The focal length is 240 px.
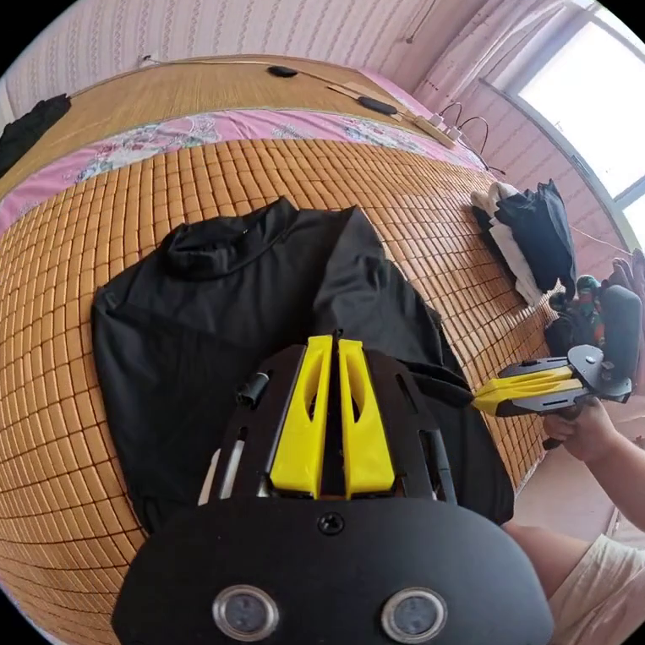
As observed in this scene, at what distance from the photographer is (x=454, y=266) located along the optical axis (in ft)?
1.52

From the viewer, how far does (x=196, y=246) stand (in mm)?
304

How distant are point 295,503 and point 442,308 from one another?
0.43m

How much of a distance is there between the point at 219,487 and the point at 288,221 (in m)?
0.37

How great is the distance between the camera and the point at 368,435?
7.0cm

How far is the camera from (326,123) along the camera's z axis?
575 millimetres

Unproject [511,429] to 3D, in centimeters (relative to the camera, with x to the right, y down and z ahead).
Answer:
(37.6, 21.0, 35.0)

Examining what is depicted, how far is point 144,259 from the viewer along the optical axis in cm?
27.6

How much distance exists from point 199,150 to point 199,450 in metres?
0.55

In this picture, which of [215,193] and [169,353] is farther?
[215,193]

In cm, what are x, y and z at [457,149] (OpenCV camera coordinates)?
(64.6, -87.5, 87.7)

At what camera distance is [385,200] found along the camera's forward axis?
478 millimetres

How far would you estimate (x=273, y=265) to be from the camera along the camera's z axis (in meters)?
0.33

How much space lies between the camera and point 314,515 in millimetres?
45

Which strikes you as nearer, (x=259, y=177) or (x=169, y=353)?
(x=169, y=353)

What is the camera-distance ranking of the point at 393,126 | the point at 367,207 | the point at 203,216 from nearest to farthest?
the point at 203,216 < the point at 367,207 < the point at 393,126

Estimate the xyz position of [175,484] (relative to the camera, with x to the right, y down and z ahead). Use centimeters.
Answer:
(-16.7, 17.4, 19.5)

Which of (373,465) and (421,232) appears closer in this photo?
(373,465)

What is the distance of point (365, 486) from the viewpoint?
0.186 feet

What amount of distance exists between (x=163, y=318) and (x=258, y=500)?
0.934 ft

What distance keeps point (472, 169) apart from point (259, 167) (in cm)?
98.0

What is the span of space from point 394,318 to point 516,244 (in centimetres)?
48.5

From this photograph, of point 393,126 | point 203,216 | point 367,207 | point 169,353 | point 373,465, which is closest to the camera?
point 373,465
